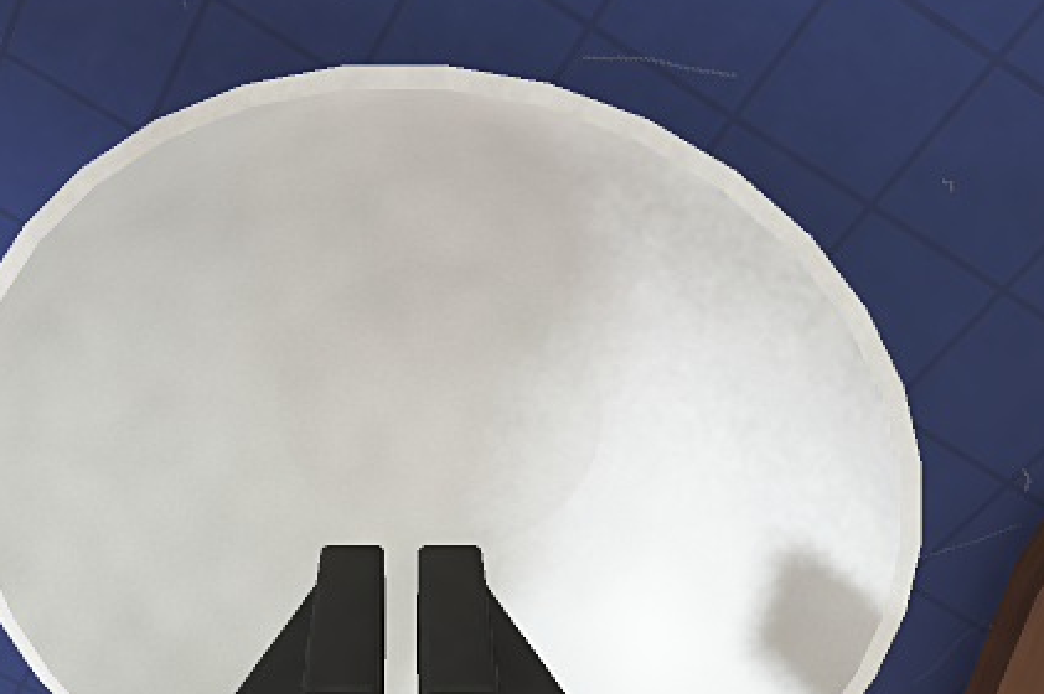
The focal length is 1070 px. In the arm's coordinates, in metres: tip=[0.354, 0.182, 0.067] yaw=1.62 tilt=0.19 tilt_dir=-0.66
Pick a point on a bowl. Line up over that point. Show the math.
Bowl: at (440, 397)
Where the gripper would land: (436, 424)
Gap right in the image ≈ 0.000 m
Gap up in the image ≈ 0.006 m
Image right, in the arm's axes = (cos(yaw), sin(yaw)) = (cos(1.62), sin(1.62)) = (-0.049, 0.999)
Image up, in the arm's axes = (-sin(yaw), cos(yaw)) = (-0.999, -0.049)
Move = gap right × image right + gap up × image up = 0.000 × (-0.049, 0.999) + 0.006 × (-0.999, -0.049) = (-0.006, 0.000) m
Goal = tip + move = (0.354, 0.182) + (-0.006, 0.000) = (0.348, 0.182) m
Length of the move = √((-0.006)² + 0.000²) = 0.006 m
Lined up before moving (within 0.02 m)? 0.006 < 0.02, so yes
